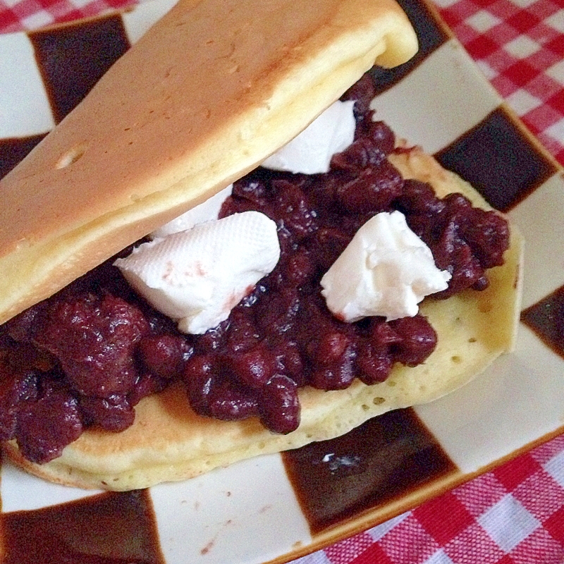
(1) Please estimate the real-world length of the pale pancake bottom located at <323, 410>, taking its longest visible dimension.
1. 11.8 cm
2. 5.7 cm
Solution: 1. 11.8 cm
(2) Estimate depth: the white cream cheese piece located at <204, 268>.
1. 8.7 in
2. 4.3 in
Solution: 1. 8.7 in
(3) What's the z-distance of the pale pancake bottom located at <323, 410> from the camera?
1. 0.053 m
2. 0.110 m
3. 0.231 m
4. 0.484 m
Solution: 3. 0.231 m
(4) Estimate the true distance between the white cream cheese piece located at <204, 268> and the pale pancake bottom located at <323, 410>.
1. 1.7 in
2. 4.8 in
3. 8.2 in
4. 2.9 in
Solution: 1. 1.7 in
